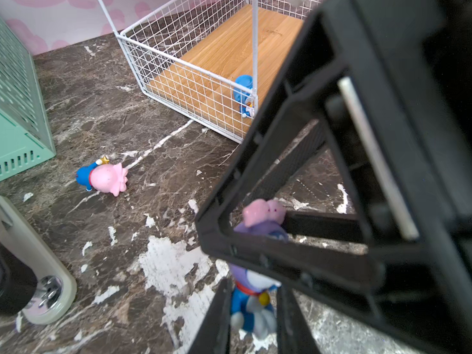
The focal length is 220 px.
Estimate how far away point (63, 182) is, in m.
0.250
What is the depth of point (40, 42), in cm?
39.8
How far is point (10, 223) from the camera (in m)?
0.213
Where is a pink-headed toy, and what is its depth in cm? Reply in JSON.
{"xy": [104, 176], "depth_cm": 22.6}
